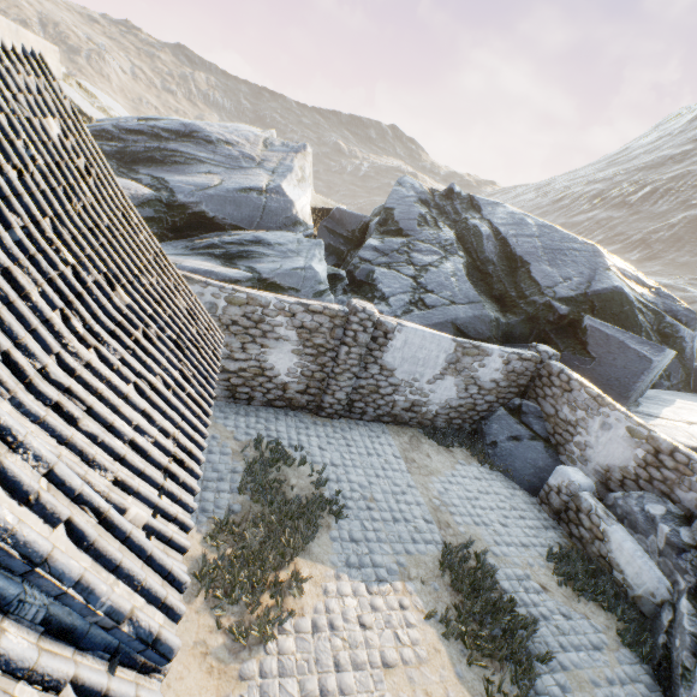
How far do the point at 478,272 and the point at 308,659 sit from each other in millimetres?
14205

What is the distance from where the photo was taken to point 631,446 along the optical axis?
351 inches

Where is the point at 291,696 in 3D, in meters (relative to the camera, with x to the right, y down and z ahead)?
(-0.70, 4.24, 4.63)

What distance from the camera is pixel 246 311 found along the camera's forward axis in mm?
8833

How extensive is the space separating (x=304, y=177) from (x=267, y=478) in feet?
54.6

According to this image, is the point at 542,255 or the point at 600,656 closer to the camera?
the point at 600,656

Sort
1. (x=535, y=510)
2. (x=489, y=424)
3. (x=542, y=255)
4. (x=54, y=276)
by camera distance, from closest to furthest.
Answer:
1. (x=54, y=276)
2. (x=535, y=510)
3. (x=489, y=424)
4. (x=542, y=255)

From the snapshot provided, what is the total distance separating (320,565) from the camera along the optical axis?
6356 mm

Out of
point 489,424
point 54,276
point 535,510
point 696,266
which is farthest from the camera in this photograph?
point 696,266

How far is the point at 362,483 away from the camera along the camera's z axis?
27.9ft

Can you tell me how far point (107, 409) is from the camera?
2.89 metres

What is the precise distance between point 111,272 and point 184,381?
4.32ft

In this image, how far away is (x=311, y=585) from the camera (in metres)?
5.99

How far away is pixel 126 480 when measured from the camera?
8.61ft

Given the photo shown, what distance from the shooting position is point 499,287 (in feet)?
49.7

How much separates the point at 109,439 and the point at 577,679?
7.66 metres

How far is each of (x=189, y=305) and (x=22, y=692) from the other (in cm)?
438

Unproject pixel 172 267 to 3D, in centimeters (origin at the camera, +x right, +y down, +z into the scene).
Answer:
(-248, -114, 542)

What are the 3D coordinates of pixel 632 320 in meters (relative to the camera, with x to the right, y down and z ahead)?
(10.43, -1.03, 14.21)

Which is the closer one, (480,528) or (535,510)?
(480,528)

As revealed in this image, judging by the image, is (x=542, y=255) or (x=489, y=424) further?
(x=542, y=255)

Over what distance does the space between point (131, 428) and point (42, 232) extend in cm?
176

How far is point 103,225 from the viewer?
4.17 meters
